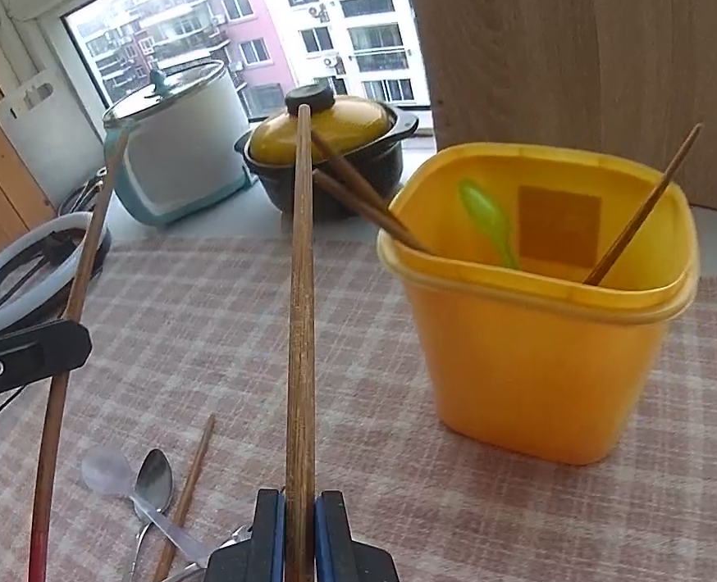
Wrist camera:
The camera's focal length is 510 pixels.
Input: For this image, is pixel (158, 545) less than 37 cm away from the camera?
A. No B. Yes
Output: B.
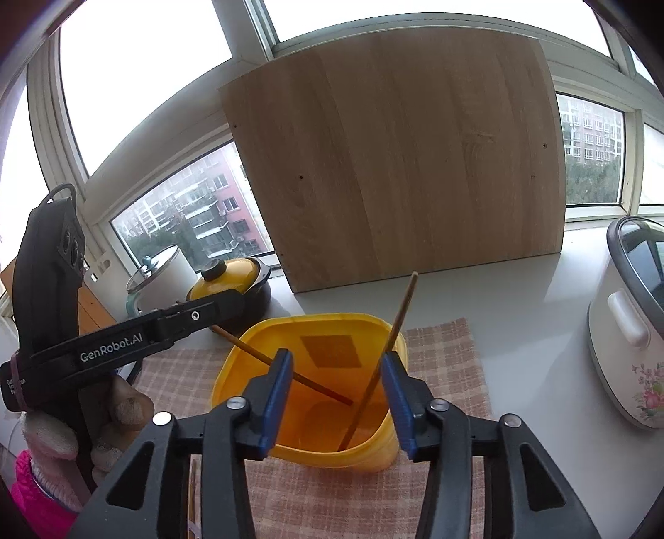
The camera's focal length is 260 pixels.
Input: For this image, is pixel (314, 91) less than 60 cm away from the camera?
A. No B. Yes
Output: B.
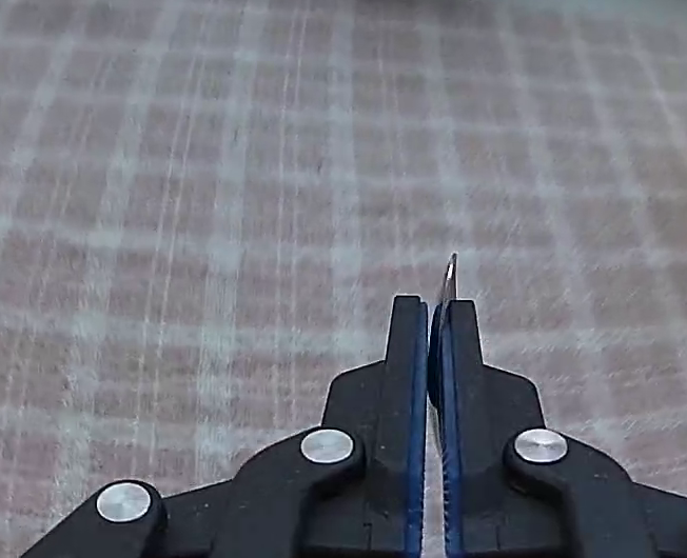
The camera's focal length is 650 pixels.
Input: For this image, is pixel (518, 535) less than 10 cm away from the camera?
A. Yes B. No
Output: A.
